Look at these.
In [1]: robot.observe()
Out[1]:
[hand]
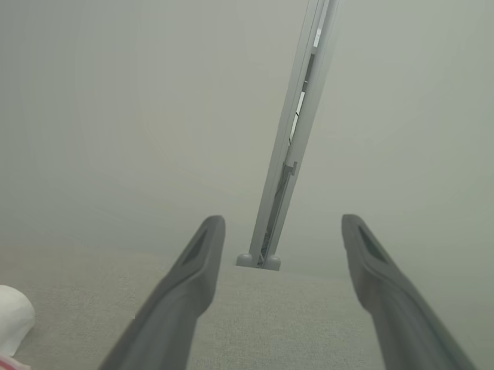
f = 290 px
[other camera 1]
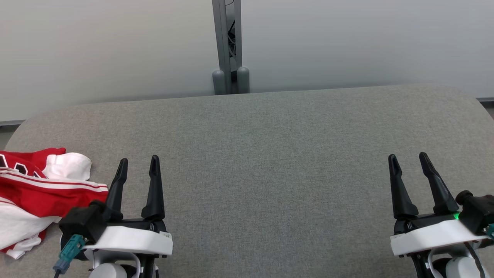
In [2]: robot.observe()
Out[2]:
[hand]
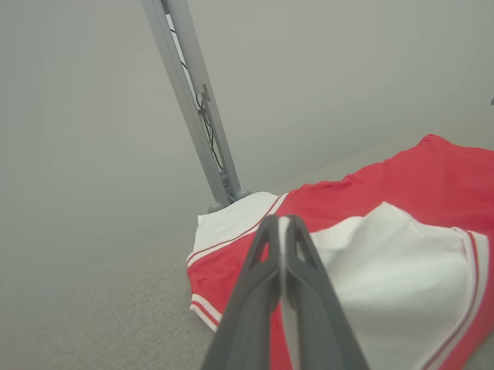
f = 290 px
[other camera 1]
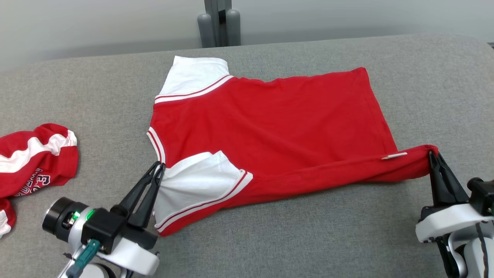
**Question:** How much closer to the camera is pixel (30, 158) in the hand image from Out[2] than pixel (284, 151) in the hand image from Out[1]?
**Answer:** 112 millimeters

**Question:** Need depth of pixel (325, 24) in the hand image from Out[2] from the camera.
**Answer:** 658 millimeters

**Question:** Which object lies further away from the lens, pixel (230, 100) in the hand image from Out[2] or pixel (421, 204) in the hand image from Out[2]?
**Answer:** Pixel (230, 100) in the hand image from Out[2]

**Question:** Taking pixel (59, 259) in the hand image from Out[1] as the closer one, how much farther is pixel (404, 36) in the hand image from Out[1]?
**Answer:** 198 millimeters

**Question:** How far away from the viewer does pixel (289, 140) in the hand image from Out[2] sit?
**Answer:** 735 millimeters

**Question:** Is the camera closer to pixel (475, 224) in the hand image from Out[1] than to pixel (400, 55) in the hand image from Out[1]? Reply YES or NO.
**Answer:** NO

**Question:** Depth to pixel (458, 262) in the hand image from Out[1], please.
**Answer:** 771 millimeters

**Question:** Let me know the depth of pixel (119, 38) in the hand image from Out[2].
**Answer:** 551 millimeters

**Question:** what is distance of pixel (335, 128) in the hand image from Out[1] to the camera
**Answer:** 670 millimeters

